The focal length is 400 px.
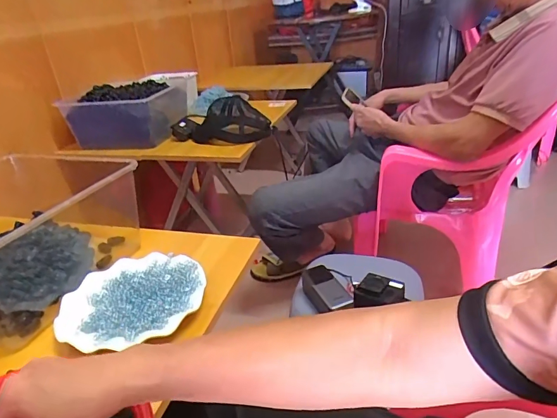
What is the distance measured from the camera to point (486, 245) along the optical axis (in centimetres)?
112.6

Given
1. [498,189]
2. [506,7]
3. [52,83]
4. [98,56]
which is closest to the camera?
[506,7]

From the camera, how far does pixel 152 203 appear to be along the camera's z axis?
147.5cm

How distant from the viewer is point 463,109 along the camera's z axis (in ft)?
3.324

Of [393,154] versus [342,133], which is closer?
[393,154]

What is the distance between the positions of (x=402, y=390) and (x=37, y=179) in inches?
44.46

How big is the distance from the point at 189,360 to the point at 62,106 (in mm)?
1033

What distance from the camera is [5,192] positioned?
1074 mm

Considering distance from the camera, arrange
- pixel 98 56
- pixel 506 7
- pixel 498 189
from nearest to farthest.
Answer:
pixel 506 7
pixel 498 189
pixel 98 56

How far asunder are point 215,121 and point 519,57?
0.791 metres

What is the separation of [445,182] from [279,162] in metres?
1.466

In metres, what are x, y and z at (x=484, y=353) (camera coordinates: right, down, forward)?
(0.139, 0.097, 0.272)

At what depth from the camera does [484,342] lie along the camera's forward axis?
0.892 ft

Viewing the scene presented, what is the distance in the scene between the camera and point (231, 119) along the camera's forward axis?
1.210 metres

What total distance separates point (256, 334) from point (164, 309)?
21.1 cm

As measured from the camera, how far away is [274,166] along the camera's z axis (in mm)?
2472

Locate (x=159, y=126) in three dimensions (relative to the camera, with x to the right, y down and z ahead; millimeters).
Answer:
(-343, -239, 1164)

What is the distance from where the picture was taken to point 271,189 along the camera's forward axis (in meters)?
1.081

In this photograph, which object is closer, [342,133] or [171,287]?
[171,287]

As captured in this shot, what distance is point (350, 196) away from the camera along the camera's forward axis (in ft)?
3.511

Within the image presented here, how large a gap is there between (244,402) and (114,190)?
0.551 metres

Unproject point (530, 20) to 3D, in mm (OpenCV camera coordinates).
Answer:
(543, -407, 869)
